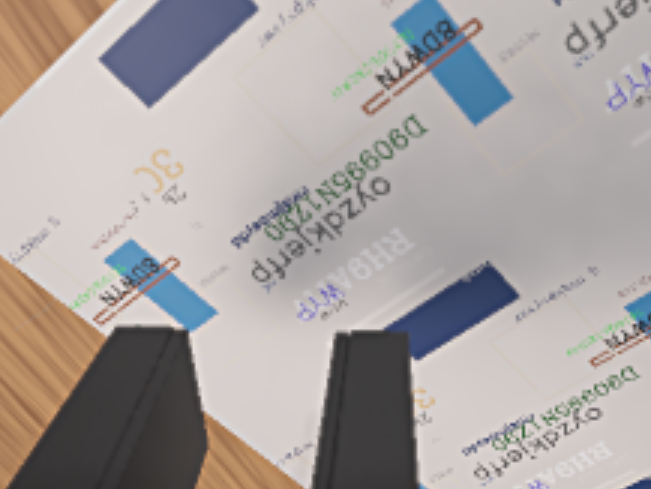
Q1. From the spot at pixel [442, 193], how far is the book near [490, 178]? In m, please. Just the number.
A1. 0.008

Q2. I want to know how far the book near [490, 178] is from the camera. In m, please. Just the number.
A2. 0.104

Q3. What's the straight distance from the spot at pixel [601, 13] over to the spot at pixel [94, 409]? In m, please. Just the number.
A3. 0.084

Q4. What's the range from the camera to the spot at pixel [601, 13]? In m, please. Just the number.
A4. 0.087

Q5. Of the two, the spot at pixel [277, 202] and the spot at pixel [94, 409], which one is farther back?
A5. spot at pixel [277, 202]

